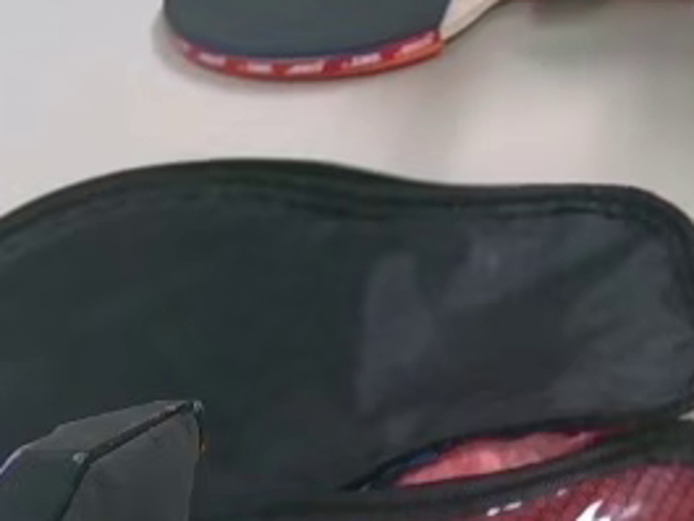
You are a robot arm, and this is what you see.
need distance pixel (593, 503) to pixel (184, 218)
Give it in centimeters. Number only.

17.7

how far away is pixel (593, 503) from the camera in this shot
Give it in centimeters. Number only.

25.1

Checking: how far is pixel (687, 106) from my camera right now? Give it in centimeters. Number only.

36.6

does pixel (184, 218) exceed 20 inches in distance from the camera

No.

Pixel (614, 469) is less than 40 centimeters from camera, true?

Yes.

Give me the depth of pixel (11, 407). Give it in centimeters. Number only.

31.3

